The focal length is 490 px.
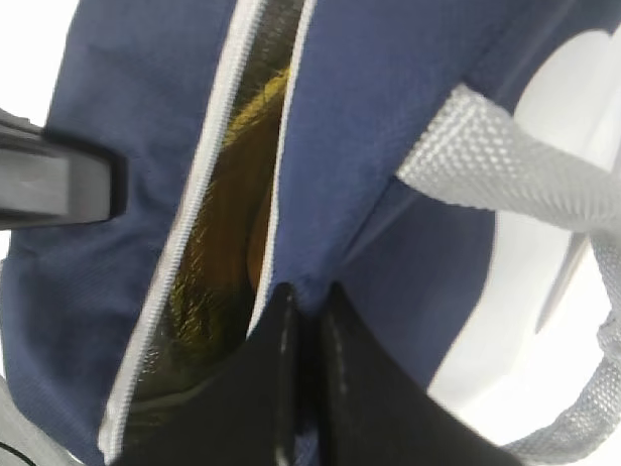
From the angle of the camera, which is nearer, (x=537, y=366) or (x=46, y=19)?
(x=537, y=366)

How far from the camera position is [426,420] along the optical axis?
0.067 m

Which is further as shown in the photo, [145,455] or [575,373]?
[575,373]

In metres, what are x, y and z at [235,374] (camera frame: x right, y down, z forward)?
(-0.012, 0.022, 0.080)

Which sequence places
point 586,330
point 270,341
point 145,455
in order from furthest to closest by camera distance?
point 586,330 → point 270,341 → point 145,455

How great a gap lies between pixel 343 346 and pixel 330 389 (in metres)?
0.011

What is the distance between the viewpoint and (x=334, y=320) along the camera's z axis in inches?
3.81

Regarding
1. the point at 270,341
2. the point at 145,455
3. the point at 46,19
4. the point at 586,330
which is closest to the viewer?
the point at 145,455

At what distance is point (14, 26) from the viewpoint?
60.4 cm

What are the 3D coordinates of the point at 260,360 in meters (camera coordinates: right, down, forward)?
(-0.008, 0.021, 0.084)

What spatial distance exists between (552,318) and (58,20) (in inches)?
22.76

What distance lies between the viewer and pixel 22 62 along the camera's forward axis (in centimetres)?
58.9

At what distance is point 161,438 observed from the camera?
0.063 metres

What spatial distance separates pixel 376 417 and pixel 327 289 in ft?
0.139

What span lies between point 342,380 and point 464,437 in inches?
0.81

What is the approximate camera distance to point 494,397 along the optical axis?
0.303 meters

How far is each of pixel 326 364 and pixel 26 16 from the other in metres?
0.675

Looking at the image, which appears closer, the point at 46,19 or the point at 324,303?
the point at 324,303

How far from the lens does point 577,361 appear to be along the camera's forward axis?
11.04 inches

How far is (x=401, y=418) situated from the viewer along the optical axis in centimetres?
6.8

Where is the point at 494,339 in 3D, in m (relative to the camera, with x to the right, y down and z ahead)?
(0.109, 0.063, 0.298)

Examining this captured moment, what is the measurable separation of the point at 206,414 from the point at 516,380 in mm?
272

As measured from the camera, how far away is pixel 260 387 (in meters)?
0.076
